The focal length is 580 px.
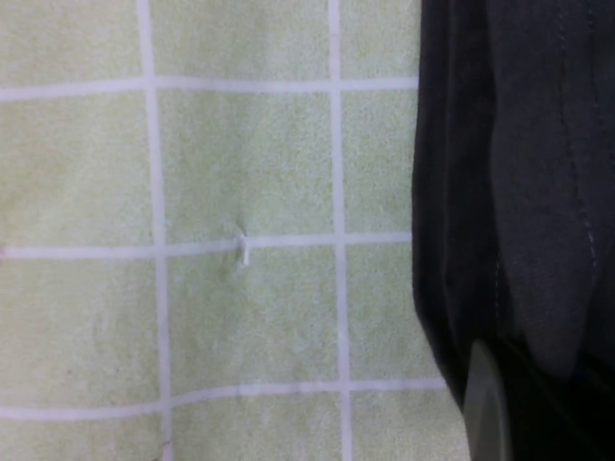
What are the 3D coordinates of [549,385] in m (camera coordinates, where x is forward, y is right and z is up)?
(0.098, 0.041, -0.026)

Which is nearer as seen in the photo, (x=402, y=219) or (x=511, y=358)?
(x=511, y=358)

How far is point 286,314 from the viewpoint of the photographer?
14.7 cm

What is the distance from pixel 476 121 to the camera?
5.51 inches

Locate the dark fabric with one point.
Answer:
(555, 193)

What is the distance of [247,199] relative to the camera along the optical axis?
141mm

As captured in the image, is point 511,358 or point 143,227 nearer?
point 511,358

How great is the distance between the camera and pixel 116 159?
5.11 inches

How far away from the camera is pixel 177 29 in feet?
0.42

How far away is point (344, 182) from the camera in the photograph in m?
0.14

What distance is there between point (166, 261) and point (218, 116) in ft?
0.12

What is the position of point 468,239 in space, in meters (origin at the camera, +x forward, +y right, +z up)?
(0.140, 0.039, -0.002)

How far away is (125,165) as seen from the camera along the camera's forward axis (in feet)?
0.43

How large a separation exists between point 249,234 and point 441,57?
0.06m

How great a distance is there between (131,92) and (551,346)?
0.10m

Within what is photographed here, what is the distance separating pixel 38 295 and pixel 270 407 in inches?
2.50

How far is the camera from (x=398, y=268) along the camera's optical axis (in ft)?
0.49

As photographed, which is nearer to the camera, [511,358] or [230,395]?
[511,358]
